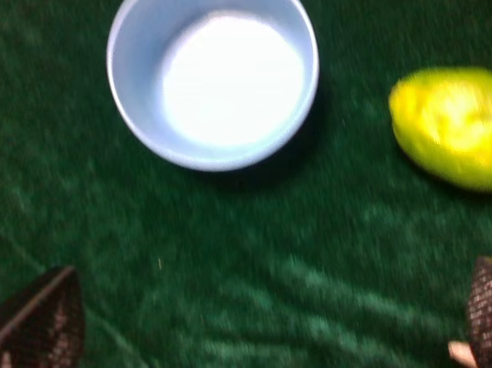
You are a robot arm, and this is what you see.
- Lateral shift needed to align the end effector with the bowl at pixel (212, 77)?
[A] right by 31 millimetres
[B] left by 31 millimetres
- B
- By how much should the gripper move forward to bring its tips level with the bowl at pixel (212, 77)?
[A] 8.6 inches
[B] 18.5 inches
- A
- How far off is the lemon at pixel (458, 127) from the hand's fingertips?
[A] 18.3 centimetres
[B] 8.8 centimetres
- A
